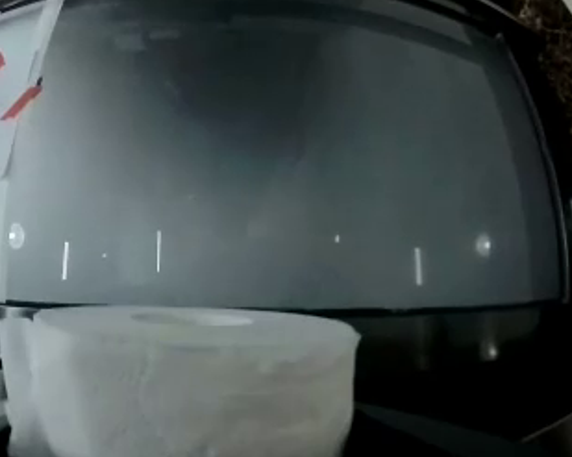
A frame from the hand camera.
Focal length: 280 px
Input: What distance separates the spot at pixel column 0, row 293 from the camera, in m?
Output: 0.278 meters
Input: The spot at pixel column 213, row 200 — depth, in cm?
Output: 39.5 centimeters
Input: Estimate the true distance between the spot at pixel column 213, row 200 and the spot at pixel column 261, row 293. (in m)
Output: 0.149 meters
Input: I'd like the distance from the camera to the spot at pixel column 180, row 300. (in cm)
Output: 35.2 centimeters
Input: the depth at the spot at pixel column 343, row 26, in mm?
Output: 541 millimeters
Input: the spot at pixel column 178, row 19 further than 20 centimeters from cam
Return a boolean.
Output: true
